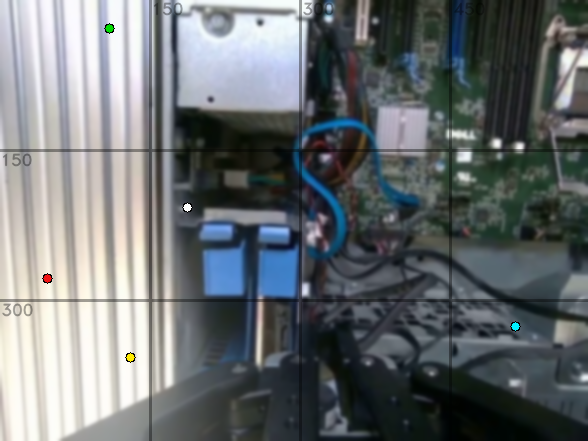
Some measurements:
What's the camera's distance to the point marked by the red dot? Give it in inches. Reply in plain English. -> The distance from the camera to the point marked by the red dot is 13.5 in.
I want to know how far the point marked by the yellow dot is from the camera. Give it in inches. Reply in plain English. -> In camera coordinates, the point marked by the yellow dot has a depth of 14.0 in.
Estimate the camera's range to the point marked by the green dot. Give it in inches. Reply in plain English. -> In this image, the depth of the point marked by the green dot is roughly 12.6 in.
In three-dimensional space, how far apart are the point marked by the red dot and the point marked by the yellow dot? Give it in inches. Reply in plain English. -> Between the point marked by the red dot and the point marked by the yellow dot, the distance is 4.3 in.
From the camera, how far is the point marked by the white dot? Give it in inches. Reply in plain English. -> The camera's distance to the point marked by the white dot comes out to 7.9 in.
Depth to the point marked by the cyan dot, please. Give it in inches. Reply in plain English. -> The depth of the point marked by the cyan dot is 11.4 in.
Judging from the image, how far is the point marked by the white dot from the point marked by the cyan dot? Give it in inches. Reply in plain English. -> Between the point marked by the white dot and the point marked by the cyan dot, the distance is 10.6 in.
